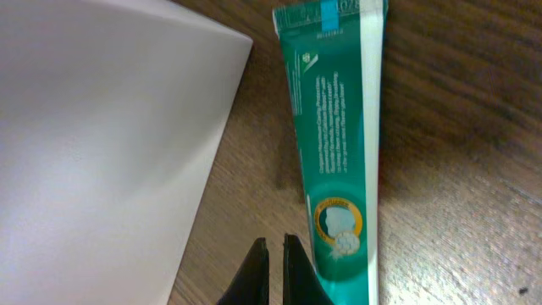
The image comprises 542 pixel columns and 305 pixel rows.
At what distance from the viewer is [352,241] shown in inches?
3.46

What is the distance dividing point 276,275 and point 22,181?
0.203ft

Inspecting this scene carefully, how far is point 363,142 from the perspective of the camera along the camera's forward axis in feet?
0.275

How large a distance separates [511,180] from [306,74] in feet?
0.222

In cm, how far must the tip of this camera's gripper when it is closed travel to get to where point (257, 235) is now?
3.3

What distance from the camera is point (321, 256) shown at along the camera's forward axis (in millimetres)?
92

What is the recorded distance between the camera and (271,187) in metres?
0.119

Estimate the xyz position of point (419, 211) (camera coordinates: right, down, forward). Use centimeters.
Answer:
(5.1, 2.0, 9.3)

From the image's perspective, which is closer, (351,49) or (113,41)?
(113,41)

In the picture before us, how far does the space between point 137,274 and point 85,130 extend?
8.5 cm

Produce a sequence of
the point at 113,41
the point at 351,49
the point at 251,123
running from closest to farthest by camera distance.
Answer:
the point at 113,41, the point at 351,49, the point at 251,123

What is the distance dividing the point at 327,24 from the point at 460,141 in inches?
2.12

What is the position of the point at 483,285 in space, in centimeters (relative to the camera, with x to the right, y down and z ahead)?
(6.9, 4.3, 8.8)

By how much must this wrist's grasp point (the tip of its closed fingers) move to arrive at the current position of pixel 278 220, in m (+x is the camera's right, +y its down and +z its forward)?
(0.004, -0.005, 0.026)

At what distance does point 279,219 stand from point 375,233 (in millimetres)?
43

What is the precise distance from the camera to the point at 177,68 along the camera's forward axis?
0.083m

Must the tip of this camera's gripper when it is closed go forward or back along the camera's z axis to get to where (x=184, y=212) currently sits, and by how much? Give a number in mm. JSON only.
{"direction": "forward", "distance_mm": 38}

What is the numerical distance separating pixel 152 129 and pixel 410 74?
83 mm

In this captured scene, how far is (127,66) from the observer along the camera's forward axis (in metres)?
0.067

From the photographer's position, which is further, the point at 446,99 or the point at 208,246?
the point at 208,246

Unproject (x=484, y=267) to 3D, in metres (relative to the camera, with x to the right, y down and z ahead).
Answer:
(0.069, 0.037, 0.087)

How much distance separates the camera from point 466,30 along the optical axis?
0.077 meters

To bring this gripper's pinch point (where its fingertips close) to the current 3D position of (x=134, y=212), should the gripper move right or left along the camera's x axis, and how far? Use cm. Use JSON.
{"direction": "left", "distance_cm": 4.9}

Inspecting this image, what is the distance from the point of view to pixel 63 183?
6.8 centimetres

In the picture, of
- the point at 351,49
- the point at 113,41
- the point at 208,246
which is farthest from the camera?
the point at 208,246

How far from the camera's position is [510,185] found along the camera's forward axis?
0.261 ft

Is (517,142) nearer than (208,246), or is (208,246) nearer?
(517,142)
